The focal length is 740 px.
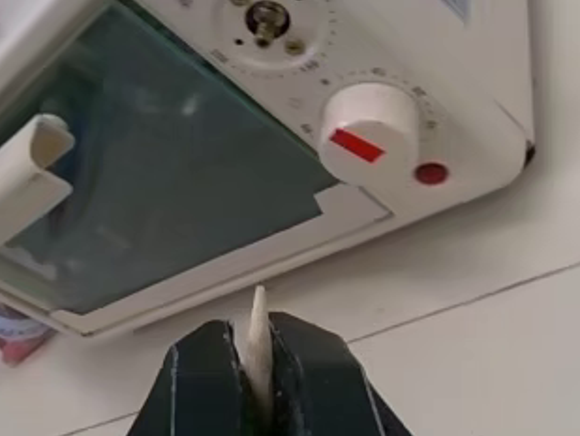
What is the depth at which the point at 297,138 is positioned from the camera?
1.004 feet

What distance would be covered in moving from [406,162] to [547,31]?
0.13 meters

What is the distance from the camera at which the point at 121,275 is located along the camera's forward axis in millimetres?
419

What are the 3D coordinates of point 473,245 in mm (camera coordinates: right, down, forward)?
(80, 13, 336)

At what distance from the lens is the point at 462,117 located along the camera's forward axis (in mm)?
290

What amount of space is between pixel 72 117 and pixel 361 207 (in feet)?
0.44

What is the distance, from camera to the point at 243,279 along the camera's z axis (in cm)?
40.1

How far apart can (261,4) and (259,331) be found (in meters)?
0.19

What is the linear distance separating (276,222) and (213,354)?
0.902ft

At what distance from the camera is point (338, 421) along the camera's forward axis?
0.07 m

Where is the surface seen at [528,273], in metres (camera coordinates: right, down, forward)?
(0.095, 0.023, 0.307)

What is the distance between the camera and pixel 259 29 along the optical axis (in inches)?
10.33

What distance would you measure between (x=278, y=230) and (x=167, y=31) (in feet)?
0.40

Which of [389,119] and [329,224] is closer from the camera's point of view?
[389,119]

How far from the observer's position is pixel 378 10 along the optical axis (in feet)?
0.84

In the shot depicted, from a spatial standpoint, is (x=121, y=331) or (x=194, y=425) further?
(x=121, y=331)

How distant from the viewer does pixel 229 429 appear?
68mm

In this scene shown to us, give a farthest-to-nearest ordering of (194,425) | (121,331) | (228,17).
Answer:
(121,331)
(228,17)
(194,425)

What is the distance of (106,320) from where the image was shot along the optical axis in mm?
466

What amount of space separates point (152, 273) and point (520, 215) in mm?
198

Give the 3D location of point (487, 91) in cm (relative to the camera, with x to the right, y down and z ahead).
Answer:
(7.3, -4.7, 29.2)

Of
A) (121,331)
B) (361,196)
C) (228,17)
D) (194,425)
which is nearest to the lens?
(194,425)

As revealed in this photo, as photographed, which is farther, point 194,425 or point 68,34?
point 68,34
